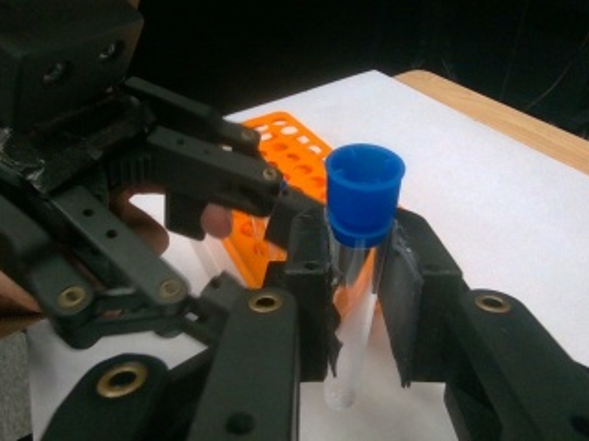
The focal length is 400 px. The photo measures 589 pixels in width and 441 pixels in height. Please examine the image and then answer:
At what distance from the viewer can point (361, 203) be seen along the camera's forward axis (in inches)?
2.68

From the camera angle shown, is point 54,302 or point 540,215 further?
point 540,215

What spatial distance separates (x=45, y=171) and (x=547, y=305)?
30.9cm

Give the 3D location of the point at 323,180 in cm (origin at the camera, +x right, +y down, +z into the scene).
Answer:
(2.4, -3.3, 33.6)

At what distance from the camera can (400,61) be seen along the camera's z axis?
1535mm

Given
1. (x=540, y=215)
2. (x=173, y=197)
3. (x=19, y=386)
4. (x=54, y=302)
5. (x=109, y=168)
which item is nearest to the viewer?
(x=54, y=302)

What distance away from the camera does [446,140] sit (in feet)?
1.47

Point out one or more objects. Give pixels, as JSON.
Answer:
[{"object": "clear test tube", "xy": [350, 304]}]

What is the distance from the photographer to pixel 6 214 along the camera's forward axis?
0.11m

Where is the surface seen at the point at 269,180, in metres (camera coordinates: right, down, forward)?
(-0.009, -0.014, 0.146)

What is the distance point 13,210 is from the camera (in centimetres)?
11.4

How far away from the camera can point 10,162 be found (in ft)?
0.40

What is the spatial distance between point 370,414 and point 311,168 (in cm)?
20.0

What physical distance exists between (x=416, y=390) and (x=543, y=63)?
1478mm

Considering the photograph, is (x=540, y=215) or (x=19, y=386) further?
(x=19, y=386)

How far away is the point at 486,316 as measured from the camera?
0.198ft

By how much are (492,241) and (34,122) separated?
321 mm

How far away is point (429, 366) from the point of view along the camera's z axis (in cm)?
7.5
